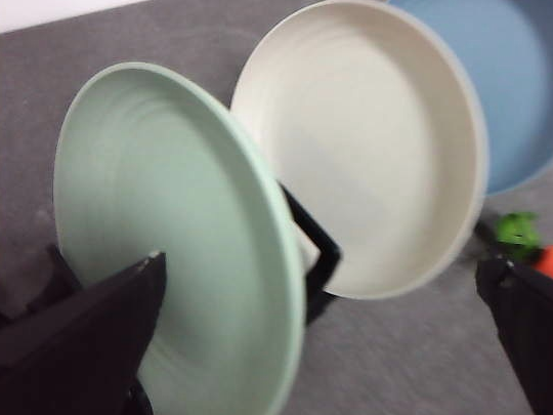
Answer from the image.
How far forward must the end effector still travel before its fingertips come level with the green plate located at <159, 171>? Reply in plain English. The green plate located at <159, 171> lies ahead of the gripper tips, along the gripper axis, by 13.4cm.
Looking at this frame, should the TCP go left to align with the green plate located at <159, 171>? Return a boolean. True
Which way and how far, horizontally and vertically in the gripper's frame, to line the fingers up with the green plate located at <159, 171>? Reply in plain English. To center the green plate located at <159, 171> on the tool axis, the gripper moves 9.5cm to the left and 2.1cm down.
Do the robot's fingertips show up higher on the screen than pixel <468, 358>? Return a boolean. True.
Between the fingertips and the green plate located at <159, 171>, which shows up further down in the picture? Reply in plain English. In the picture, the fingertips appear further down.
